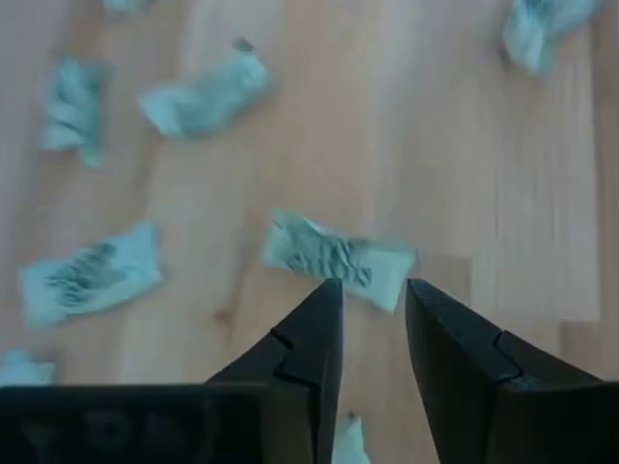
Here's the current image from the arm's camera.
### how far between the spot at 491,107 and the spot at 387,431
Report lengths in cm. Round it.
About 13 cm

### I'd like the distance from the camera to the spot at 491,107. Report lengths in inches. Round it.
About 6 in

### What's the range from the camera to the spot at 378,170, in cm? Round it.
About 17 cm

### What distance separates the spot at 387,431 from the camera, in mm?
About 143 mm

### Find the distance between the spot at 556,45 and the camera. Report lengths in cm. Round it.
About 16 cm

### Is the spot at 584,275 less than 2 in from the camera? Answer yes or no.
No

